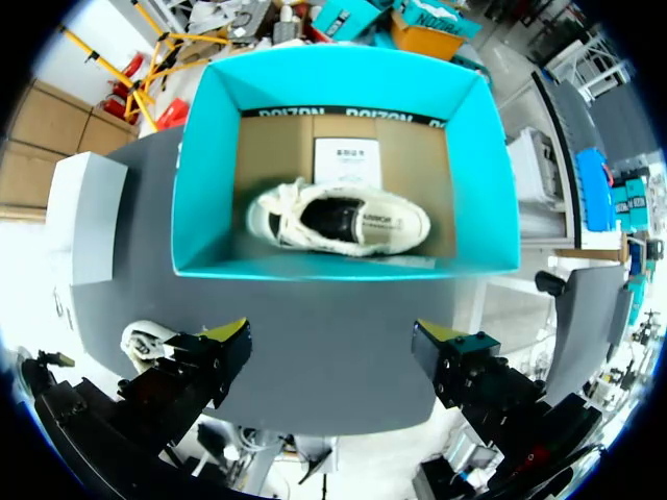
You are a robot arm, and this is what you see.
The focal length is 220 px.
Prompt: narrower than 20 cm, the shoe at (350, 219)?
a) Yes
b) No
Response: a

Prompt: Depth estimate for the teal box at (237, 83), please.
a) 24.3 cm
b) 14.4 cm
Response: a

Prompt: Quick one: the shoebox at (255, 127) or the shoe at (350, 219), which is farther out from the camera?
a) the shoe
b) the shoebox
Response: b

